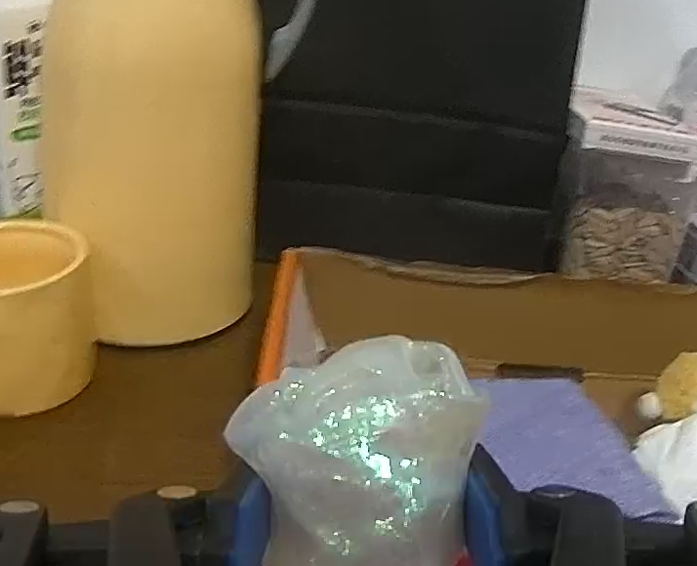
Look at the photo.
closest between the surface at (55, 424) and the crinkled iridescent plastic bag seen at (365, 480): The crinkled iridescent plastic bag seen at (365, 480).
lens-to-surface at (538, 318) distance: 437 mm.
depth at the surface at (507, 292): 429 mm.
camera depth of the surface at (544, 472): 297 mm.
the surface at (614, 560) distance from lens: 81 mm.
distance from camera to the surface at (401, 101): 532 mm.
